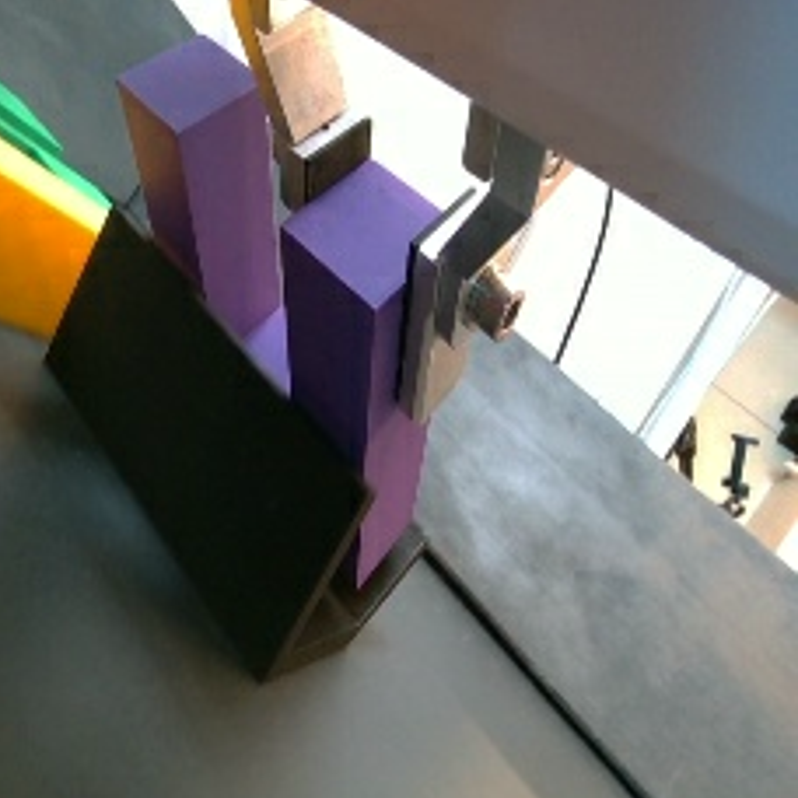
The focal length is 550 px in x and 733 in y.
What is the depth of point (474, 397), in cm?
43.7
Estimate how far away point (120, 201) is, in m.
0.50
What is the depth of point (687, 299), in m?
0.49
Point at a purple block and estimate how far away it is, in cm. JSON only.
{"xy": [197, 120], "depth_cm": 14.2}
